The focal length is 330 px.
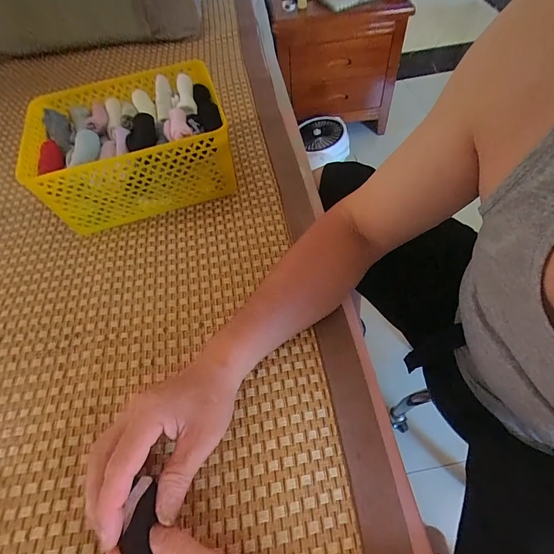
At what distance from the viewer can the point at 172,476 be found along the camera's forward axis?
0.279m

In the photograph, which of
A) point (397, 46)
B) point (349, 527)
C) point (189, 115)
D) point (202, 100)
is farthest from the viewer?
point (397, 46)

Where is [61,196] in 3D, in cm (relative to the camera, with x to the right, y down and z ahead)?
(-28.6, -10.7, 44.5)

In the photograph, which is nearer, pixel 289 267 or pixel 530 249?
pixel 530 249

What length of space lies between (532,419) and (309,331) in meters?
0.246

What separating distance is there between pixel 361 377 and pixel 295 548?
6.83 inches

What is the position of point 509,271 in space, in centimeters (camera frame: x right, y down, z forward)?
(19.5, -0.5, 27.6)

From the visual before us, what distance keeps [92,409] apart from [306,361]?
24.0 centimetres

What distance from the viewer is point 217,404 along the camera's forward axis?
1.001ft

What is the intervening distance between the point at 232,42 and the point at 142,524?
888mm

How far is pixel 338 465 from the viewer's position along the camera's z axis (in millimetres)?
334

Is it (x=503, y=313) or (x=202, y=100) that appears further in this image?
(x=202, y=100)

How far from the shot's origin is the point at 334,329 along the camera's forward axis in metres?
0.410

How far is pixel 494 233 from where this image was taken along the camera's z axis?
0.283m

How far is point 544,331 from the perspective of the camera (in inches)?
10.27

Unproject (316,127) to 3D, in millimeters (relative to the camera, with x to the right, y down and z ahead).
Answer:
(138, -527, 1166)

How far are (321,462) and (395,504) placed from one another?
3.03 inches

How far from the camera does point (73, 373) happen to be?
1.273ft

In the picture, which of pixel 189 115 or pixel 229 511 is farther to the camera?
pixel 189 115

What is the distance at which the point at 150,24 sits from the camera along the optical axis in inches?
30.47

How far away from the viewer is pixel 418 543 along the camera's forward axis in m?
0.304

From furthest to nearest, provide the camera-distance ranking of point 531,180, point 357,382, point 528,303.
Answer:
point 357,382 > point 528,303 > point 531,180

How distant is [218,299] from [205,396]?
0.154 meters
